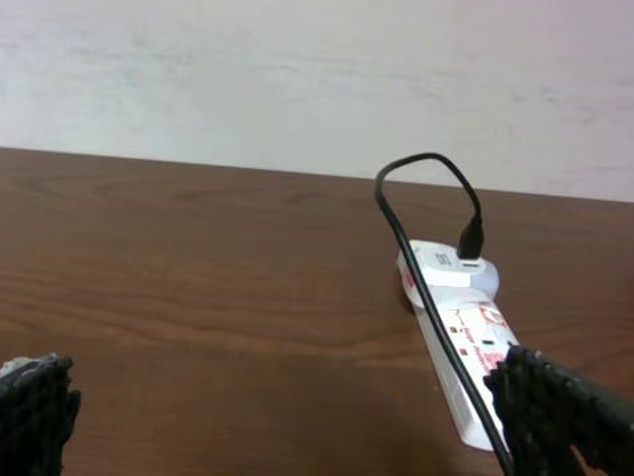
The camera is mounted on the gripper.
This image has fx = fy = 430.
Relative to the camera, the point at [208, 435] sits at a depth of 25.8 centimeters.
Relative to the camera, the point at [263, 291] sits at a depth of 38.2 centimeters.
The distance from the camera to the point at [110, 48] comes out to 52.4 centimeters.
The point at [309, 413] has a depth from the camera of 28.3 centimeters.
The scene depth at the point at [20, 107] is 55.4 centimeters.
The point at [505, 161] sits 64.0 centimeters from the camera.
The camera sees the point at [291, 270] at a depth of 41.5 centimeters.
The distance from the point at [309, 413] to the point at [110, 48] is 50.6 centimeters.
